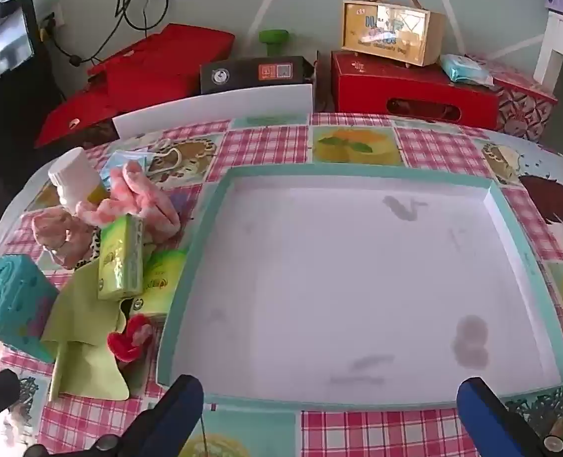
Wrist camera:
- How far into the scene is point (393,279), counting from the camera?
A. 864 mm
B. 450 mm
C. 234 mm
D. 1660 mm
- C.
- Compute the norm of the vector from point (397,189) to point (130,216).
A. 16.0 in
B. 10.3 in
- B.
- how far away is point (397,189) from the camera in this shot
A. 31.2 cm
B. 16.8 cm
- A.
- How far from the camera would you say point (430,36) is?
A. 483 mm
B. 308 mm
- A.
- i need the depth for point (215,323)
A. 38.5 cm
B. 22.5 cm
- B.
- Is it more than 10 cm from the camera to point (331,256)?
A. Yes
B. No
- A.
